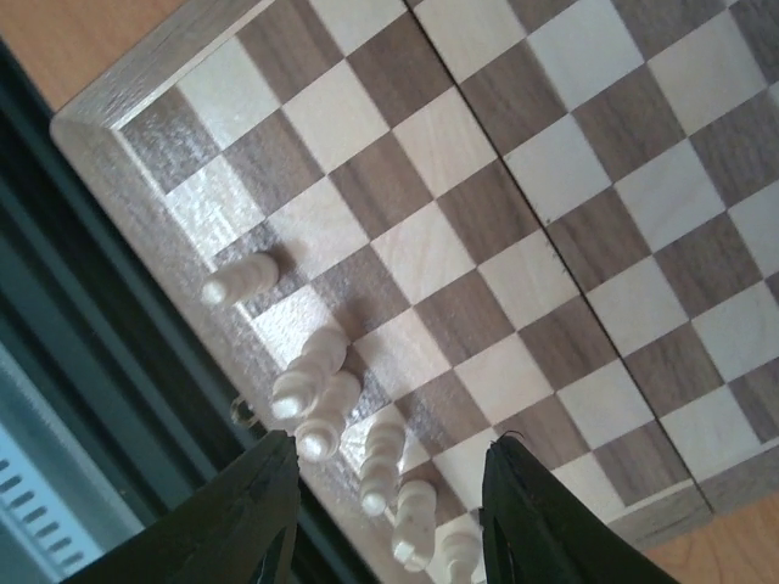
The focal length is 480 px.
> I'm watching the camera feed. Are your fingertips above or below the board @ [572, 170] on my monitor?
below
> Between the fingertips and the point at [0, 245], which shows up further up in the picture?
the point at [0, 245]
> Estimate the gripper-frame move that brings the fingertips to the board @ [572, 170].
right by 6.4 cm, up by 3.6 cm and forward by 10.6 cm
